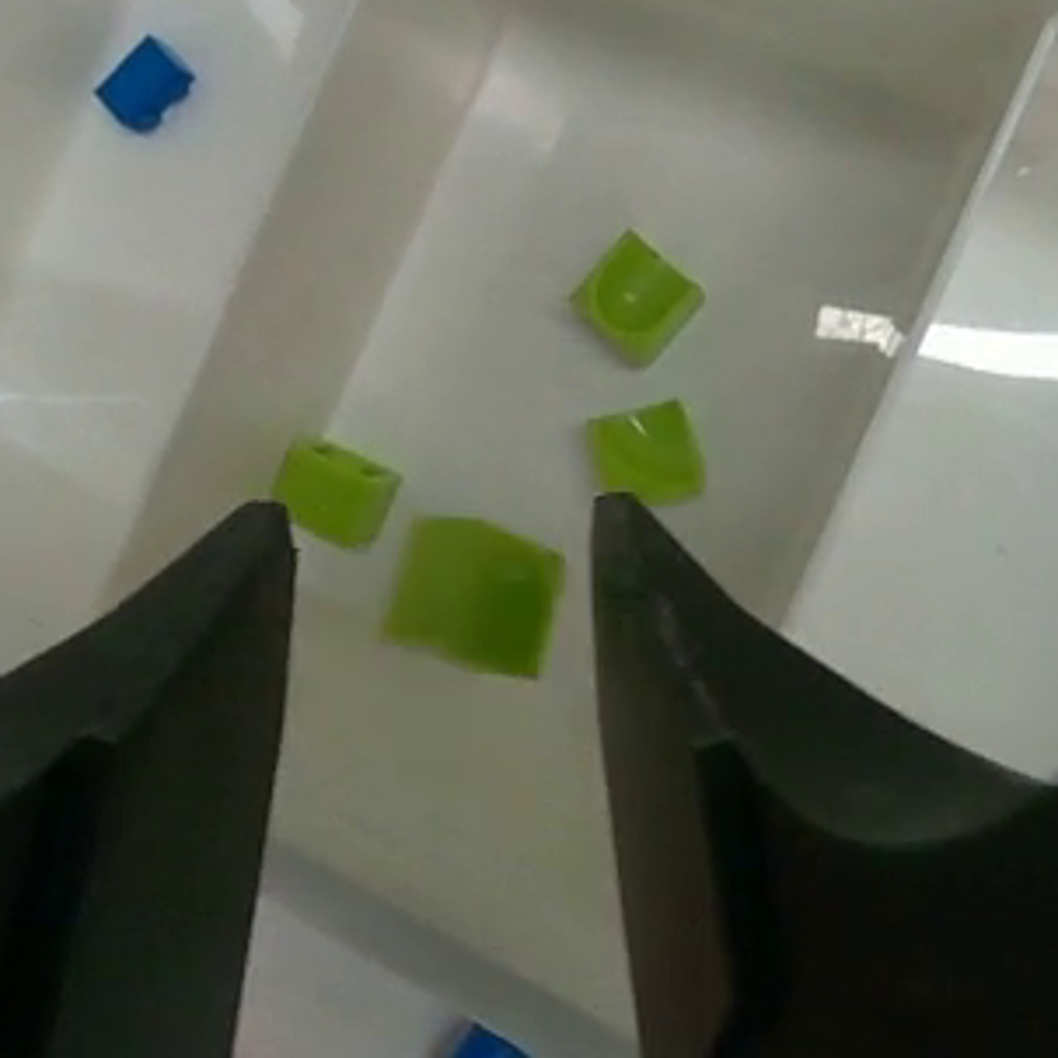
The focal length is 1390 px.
| the lime green lego at (476, 584) breadth | 29 mm |
| viewer distance to the lime green lego at (476, 584) | 246 mm |
